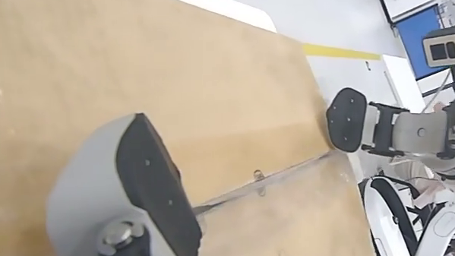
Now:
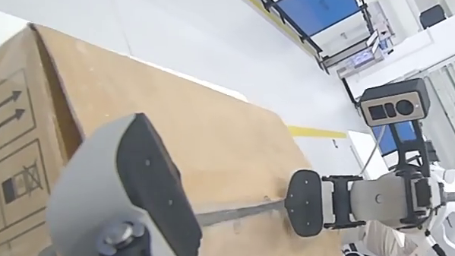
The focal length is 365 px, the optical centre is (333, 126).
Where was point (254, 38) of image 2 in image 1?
out of view
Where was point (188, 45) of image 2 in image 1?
out of view
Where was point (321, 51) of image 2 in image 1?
out of view
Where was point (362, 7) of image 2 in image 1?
out of view
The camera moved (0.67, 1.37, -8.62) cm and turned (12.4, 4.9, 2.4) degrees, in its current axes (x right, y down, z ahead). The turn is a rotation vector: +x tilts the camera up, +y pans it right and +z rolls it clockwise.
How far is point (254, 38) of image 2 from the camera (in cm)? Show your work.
Same point in image 1: out of view, so can't triangulate
Depth by eye ≈ 341.4 cm
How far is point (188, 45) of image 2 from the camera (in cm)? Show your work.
Same point in image 1: out of view, so can't triangulate
Depth by eye ≈ 208.3 cm
